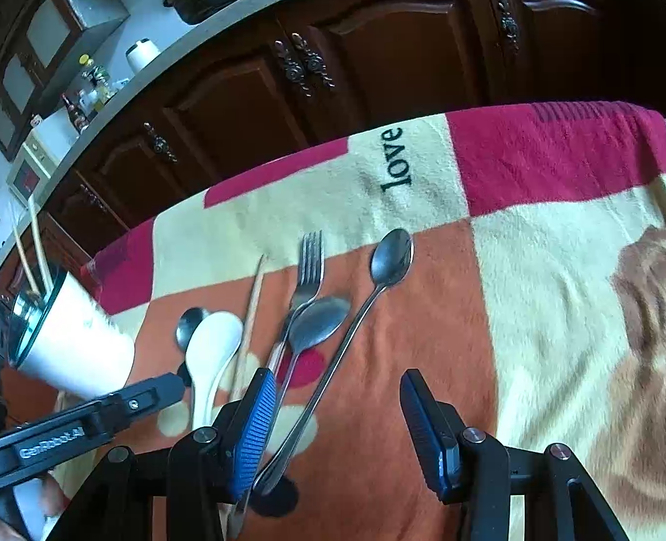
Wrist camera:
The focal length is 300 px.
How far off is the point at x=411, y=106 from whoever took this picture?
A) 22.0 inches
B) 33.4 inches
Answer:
A) 22.0 inches
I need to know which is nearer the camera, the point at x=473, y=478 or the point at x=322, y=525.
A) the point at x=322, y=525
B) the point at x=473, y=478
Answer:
B) the point at x=473, y=478
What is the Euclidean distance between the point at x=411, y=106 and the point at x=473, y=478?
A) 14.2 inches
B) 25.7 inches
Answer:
B) 25.7 inches
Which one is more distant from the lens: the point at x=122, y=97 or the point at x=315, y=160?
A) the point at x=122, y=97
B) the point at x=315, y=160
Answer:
A) the point at x=122, y=97
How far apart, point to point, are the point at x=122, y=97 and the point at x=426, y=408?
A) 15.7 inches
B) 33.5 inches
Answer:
B) 33.5 inches
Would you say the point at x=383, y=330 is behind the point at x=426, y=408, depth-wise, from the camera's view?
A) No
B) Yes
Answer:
B) Yes
